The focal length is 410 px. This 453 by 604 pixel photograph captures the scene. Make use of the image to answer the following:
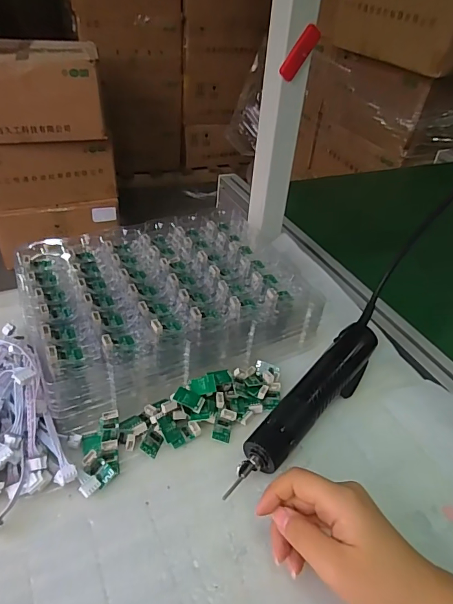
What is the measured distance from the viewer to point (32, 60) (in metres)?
1.539

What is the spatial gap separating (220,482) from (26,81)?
1725 millimetres

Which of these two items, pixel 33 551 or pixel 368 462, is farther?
pixel 368 462

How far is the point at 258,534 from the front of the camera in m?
0.305

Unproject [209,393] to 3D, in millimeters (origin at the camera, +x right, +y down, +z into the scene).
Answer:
(-15, 85, 382)

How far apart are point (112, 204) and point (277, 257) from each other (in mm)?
1612

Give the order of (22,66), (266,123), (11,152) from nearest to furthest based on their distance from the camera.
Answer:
1. (266,123)
2. (22,66)
3. (11,152)

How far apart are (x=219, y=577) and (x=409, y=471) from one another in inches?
7.22

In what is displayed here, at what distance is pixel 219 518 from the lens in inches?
12.30

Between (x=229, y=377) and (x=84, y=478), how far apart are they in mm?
152

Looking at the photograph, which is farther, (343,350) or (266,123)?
(266,123)

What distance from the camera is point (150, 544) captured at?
0.295 metres

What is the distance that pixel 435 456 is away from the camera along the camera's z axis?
1.197 ft

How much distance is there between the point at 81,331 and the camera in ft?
1.235

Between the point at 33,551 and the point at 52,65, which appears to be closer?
the point at 33,551

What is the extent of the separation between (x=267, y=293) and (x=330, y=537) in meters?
0.245

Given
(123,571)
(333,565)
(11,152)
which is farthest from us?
(11,152)

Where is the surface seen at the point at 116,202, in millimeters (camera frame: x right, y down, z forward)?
(-521, -473, 1945)

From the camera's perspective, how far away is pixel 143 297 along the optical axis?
41.9cm

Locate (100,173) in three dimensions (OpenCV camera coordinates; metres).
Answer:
(-0.578, -0.590, 1.890)

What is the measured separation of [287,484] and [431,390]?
228 mm

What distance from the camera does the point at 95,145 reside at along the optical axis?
1809 millimetres

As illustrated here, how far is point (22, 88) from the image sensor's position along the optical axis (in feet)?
5.104
